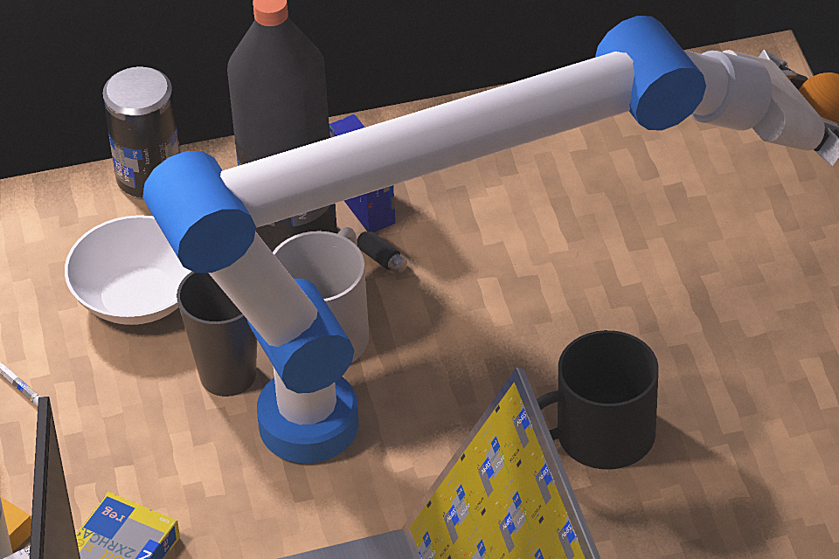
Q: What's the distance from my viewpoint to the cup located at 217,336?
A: I'd estimate 2.61 m.
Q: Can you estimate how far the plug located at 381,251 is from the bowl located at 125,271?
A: It comes to 0.25 m.
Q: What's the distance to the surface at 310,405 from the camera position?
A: Estimated at 2.59 m.
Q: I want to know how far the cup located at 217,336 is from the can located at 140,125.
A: roughly 0.27 m
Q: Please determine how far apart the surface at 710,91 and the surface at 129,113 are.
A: Around 0.57 m.
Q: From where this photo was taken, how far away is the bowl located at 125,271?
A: Close to 2.79 m.
